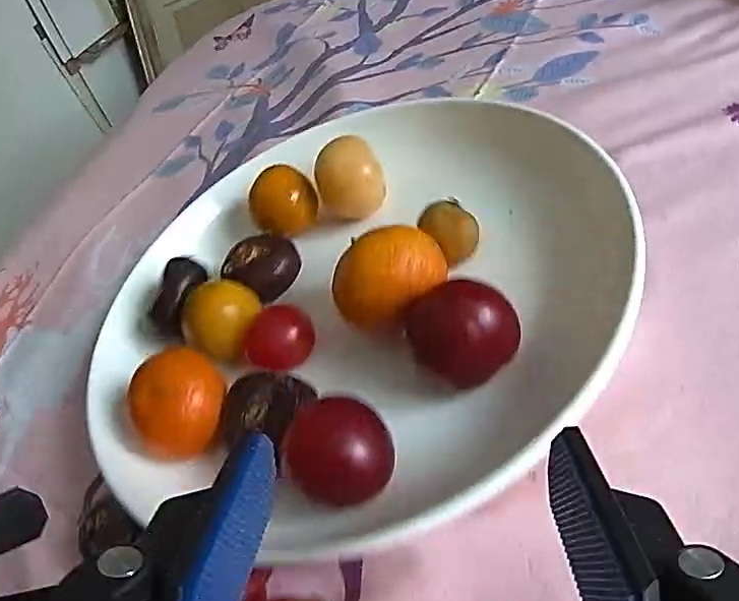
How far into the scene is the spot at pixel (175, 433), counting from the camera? About 9.4 in.
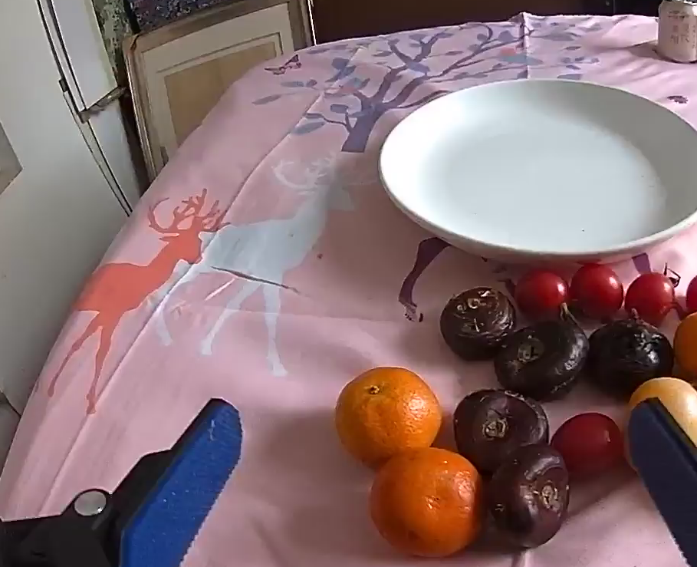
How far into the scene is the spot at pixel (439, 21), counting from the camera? About 46.4 in.
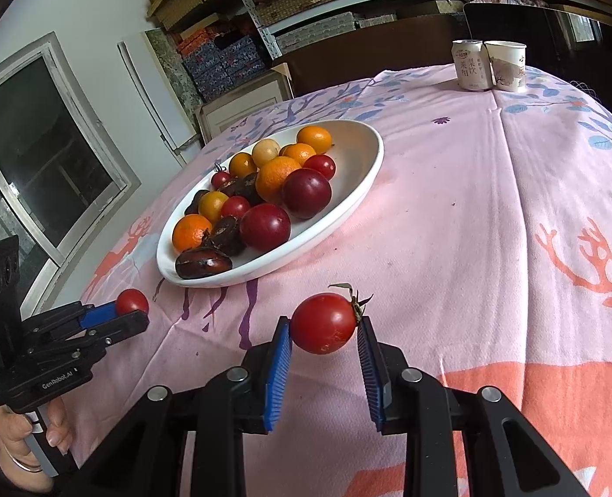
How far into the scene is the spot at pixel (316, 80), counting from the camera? About 43.8 in.
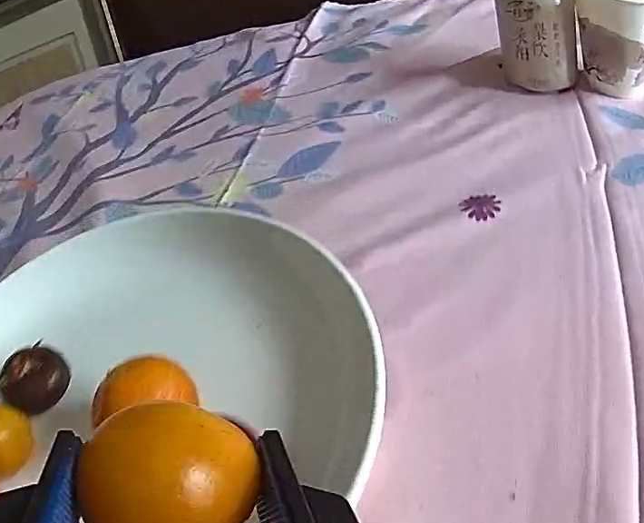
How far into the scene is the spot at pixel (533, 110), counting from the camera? About 15.4 in.
